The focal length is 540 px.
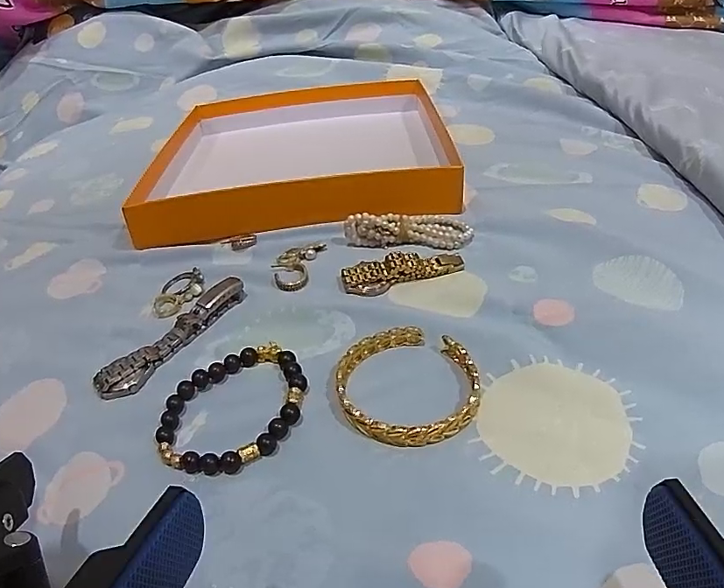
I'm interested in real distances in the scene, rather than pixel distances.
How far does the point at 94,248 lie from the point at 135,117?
11.44 inches

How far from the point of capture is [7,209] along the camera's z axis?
1.403 ft

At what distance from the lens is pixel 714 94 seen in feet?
1.369

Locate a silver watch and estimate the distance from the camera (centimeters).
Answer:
(159, 348), 25.0 centimeters

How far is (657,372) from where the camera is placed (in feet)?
0.679

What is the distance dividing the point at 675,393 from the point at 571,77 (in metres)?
0.427

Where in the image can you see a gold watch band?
(401, 269)

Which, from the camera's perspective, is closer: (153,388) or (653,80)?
(153,388)

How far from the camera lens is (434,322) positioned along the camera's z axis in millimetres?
247

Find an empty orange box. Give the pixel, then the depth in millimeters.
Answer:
(283, 216), 314 millimeters

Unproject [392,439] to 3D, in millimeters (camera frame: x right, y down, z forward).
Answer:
(11, 54, 197)

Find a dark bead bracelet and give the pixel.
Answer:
[235, 405]

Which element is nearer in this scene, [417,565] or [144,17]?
[417,565]

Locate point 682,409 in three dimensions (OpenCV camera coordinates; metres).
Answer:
(0.130, 0.045, 0.189)

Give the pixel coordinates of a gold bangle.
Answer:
(411, 386)

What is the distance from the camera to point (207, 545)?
16.8 cm

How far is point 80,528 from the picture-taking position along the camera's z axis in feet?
0.571

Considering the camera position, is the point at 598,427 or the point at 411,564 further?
the point at 598,427

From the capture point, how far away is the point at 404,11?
61.5cm

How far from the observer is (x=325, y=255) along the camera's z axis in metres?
0.298

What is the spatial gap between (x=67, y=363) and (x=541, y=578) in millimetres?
240

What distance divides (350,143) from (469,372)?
10.38 inches
